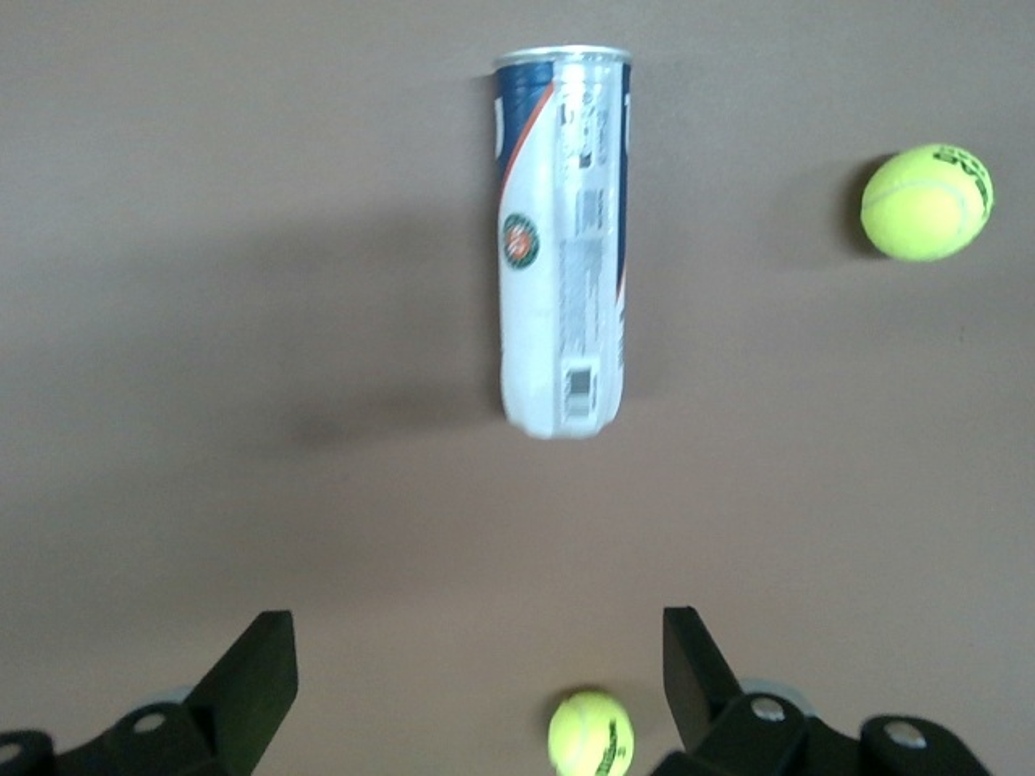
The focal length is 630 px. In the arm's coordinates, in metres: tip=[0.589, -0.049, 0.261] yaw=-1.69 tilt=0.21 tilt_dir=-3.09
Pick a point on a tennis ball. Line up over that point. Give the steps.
Tennis ball: at (929, 201)
Spot straight below the gripper: (486, 352)
Gap right in the image: about 0.250 m
Gap up in the image: about 0.097 m
Image right, in the arm's axes = (cos(yaw), sin(yaw)) = (cos(-1.69), sin(-1.69)) = (-0.119, -0.993)
Image up, in the arm's axes = (-sin(yaw), cos(yaw)) = (0.993, -0.119)
Move = gap right * image right + gap up * image up = 0.250 * (-0.119, -0.993) + 0.097 * (0.993, -0.119) = (0.067, -0.260) m
Goal = tip + move = (0.589, -0.049) + (0.067, -0.260) = (0.656, -0.309) m
Length of the move = sqrt(0.067^2 + (-0.260)^2) = 0.268 m
Lined up before moving (within 0.02 m)? 0.268 >= 0.02, so no
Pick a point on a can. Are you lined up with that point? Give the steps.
Can: at (561, 96)
Spot straight below the gripper: (486, 352)
Gap right in the image: about 0.042 m
Gap up in the image: about 0.150 m
Image right, in the arm's axes = (cos(yaw), sin(yaw)) = (cos(-1.69), sin(-1.69)) = (-0.119, -0.993)
Image up, in the arm's axes = (-sin(yaw), cos(yaw)) = (0.993, -0.119)
Move = gap right * image right + gap up * image up = 0.042 * (-0.119, -0.993) + 0.150 * (0.993, -0.119) = (0.144, -0.060) m
Goal = tip + move = (0.589, -0.049) + (0.144, -0.060) = (0.733, -0.109) m
Length of the move = sqrt(0.144^2 + (-0.060)^2) = 0.156 m
Lined up (within 0.02 m)? 0.156 >= 0.02, so no
